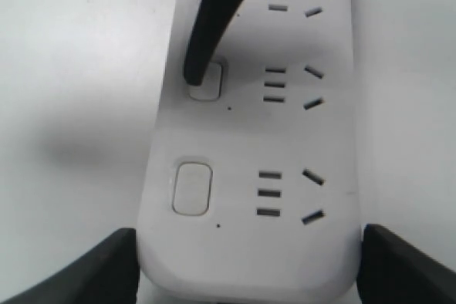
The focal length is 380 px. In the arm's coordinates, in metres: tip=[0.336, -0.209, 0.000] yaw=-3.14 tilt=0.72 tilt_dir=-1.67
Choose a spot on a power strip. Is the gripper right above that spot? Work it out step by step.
Power strip: pixel (255, 254)
Spot straight below the gripper: (250, 269)
Offset right in the image ≈ -0.001 m
Offset up in the image ≈ 0.002 m
Image right, in the arm's axes = (cos(yaw), sin(yaw)) = (cos(-3.14), sin(-3.14)) = (-1.000, -0.002)
Image up, in the arm's axes = (-sin(yaw), cos(yaw)) = (0.002, -1.000)
Move = offset right × image right + offset up × image up = -0.001 × (-1.000, -0.002) + 0.002 × (0.002, -1.000) = (0.001, -0.002) m
New position = tip + move = (0.336, -0.209) + (0.001, -0.002) = (0.337, -0.211) m
Distance to move = √(0.001² + (-0.002)²) = 0.002 m
Lined up (within 0.02 m)? 0.002 < 0.02, so yes
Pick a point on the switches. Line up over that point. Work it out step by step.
Switches: pixel (207, 86)
Spot straight below the gripper: (250, 269)
Offset right in the image ≈ -0.015 m
Offset up in the image ≈ 0.054 m
Image right, in the arm's axes = (cos(yaw), sin(yaw)) = (cos(-3.14), sin(-3.14)) = (-1.000, -0.002)
Image up, in the arm's axes = (-sin(yaw), cos(yaw)) = (0.002, -1.000)
Move = offset right × image right + offset up × image up = -0.015 × (-1.000, -0.002) + 0.054 × (0.002, -1.000) = (0.015, -0.054) m
New position = tip + move = (0.336, -0.209) + (0.015, -0.054) = (0.351, -0.263) m
Distance to move = √(0.015² + (-0.054)²) = 0.056 m
Lined up before moving (within 0.02 m)? 0.056 ≥ 0.02, so no
